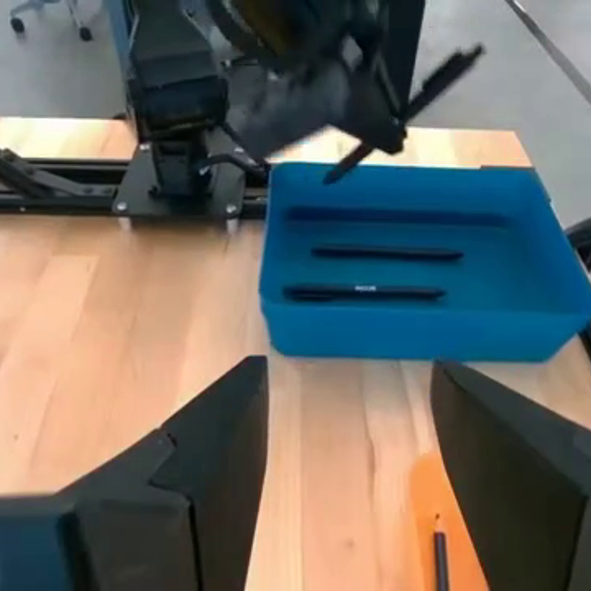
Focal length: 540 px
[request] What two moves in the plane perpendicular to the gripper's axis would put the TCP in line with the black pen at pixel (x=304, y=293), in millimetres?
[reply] 16 left, then 113 down
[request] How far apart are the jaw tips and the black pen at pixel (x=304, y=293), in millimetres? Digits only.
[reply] 368
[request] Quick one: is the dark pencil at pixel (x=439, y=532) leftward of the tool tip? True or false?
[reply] False
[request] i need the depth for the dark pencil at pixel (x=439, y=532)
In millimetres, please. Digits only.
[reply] 339
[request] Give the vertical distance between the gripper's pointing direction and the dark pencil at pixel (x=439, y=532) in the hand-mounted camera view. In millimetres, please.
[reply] 208 down
